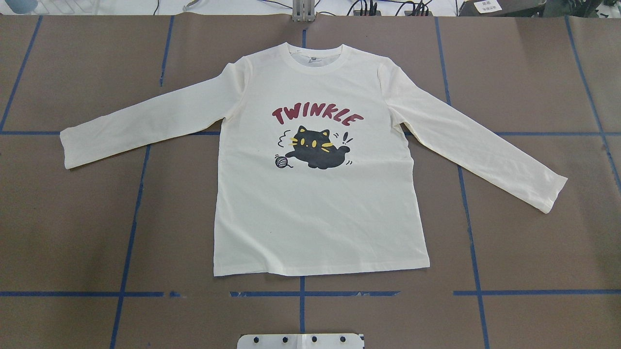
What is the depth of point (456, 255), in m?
0.789
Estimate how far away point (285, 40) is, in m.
1.003
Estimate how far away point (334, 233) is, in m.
0.798
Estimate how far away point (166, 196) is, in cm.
82.9
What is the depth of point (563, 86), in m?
0.964
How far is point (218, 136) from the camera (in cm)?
89.2
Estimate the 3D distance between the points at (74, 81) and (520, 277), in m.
1.253
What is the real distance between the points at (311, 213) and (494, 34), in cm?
78.4
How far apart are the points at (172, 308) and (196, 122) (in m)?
0.459
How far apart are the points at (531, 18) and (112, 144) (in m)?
1.273
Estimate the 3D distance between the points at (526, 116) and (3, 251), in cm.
134.8
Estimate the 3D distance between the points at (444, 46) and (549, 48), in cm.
31.6
